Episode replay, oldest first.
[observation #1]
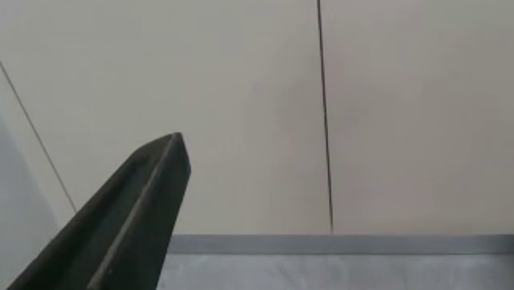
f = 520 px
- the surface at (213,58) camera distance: 64.2 cm.
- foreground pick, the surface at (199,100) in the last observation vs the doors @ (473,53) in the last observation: The doors @ (473,53) in the last observation.
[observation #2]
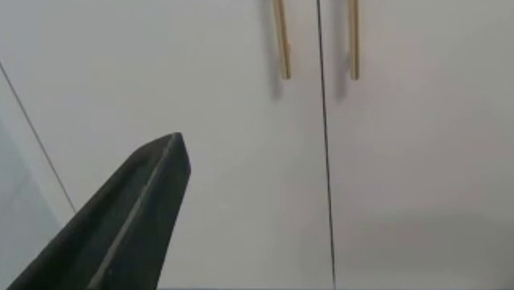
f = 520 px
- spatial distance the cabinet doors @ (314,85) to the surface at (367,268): 36.6 cm.
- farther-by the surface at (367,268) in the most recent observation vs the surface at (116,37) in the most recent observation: 20.5 cm.
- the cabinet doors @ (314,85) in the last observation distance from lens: 64.0 cm.
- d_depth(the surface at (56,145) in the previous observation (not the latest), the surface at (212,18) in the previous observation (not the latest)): 15.0 cm.
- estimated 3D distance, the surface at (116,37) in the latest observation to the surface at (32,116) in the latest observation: 18.3 cm.
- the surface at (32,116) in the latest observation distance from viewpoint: 73.5 cm.
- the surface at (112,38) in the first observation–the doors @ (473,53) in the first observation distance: 42.3 cm.
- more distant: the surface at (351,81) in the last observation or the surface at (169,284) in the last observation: The surface at (169,284) in the last observation.
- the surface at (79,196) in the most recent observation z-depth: 81.9 cm.
